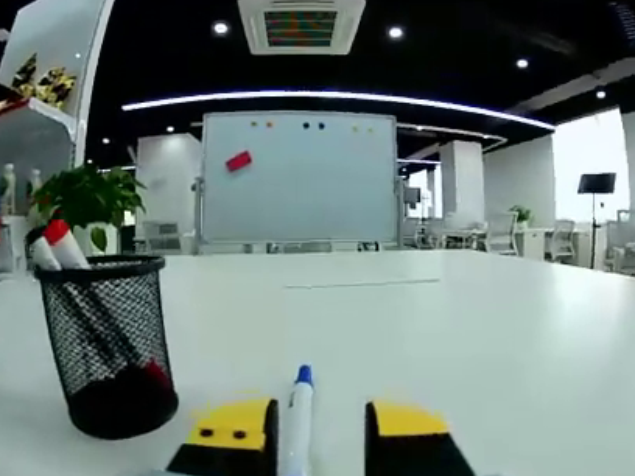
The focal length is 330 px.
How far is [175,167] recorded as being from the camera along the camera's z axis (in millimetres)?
4928

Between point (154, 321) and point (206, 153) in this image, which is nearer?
point (154, 321)

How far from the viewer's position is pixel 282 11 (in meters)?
2.069

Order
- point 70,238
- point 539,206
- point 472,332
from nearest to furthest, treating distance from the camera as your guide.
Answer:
point 70,238 → point 472,332 → point 539,206

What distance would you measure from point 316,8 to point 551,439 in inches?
105.04

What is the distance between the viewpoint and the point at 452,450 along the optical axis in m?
0.066

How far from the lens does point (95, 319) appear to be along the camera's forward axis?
133 millimetres

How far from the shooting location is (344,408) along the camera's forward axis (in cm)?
18.8

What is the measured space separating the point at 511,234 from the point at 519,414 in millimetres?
4098

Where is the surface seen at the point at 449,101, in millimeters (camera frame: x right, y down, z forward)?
(1888, -1982, 4188)

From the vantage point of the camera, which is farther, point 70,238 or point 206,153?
point 206,153

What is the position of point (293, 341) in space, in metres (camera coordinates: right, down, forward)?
(-0.024, 0.102, 0.313)

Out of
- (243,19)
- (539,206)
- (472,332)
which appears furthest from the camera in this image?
(539,206)

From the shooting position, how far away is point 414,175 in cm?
644.7

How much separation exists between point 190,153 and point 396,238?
4.449 m

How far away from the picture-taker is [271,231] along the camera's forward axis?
1.422 metres

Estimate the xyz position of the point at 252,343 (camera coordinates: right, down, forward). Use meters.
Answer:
(-0.063, 0.102, 0.305)

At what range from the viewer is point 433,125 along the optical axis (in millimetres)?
5540

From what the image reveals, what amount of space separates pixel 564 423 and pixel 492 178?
7622 mm

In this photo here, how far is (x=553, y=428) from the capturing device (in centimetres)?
12.8

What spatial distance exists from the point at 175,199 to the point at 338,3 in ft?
13.131

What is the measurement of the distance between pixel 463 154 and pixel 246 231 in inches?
246.42

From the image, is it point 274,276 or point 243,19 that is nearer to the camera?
point 274,276
